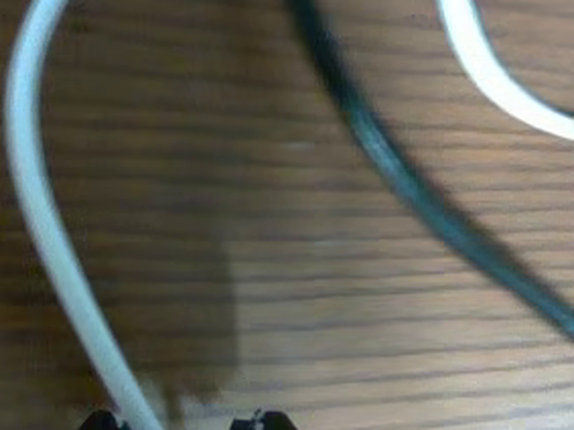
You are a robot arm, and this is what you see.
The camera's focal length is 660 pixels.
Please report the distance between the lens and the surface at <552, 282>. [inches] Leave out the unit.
5.4
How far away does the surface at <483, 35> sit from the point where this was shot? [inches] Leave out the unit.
4.7
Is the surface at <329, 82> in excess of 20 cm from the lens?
No
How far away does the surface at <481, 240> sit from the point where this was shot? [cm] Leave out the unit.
12.8
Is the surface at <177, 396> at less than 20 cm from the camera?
Yes
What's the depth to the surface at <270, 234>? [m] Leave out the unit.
0.107
